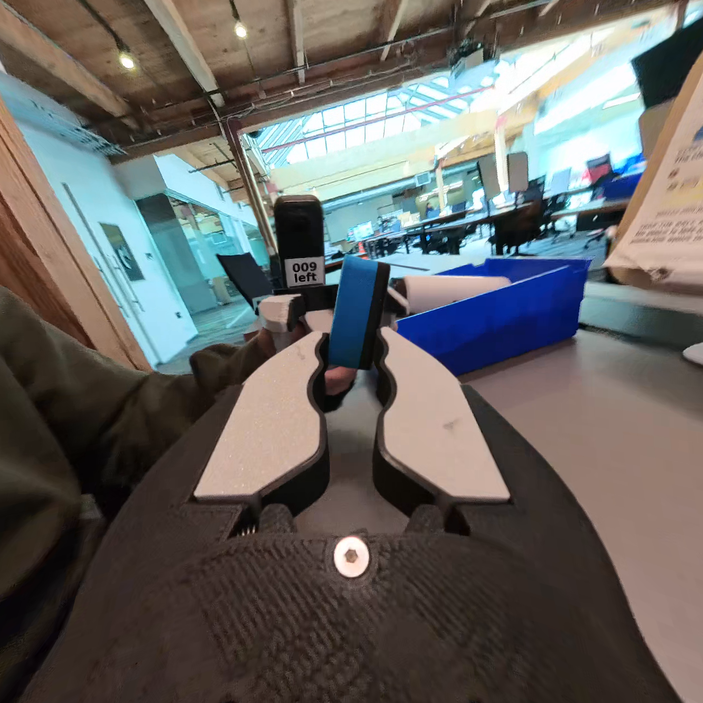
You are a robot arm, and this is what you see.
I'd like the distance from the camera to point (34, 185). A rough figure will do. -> Approximately 68 cm.
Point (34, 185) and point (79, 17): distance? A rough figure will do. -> approx 389 cm
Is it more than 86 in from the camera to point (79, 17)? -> yes
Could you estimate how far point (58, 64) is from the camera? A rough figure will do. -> It's 291 cm away.
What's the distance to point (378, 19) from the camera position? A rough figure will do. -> It's roughly 385 cm from the lens.
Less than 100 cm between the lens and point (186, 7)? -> no
